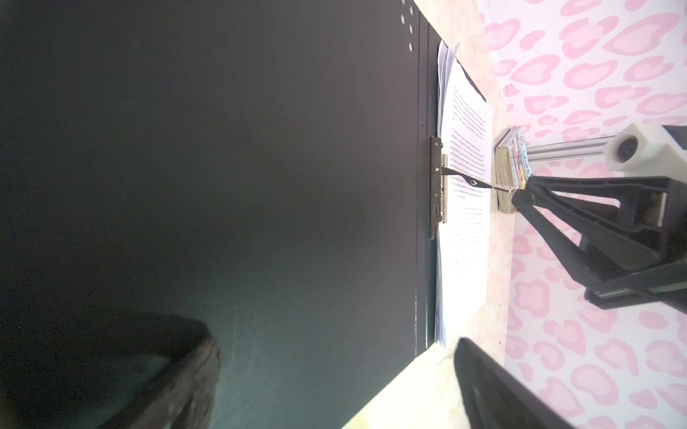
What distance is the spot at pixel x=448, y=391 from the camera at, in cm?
~30.0cm
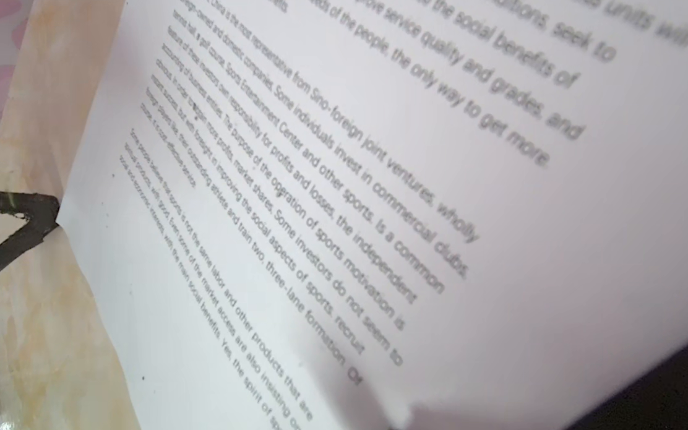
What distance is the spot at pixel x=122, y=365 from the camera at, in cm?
~17.3cm
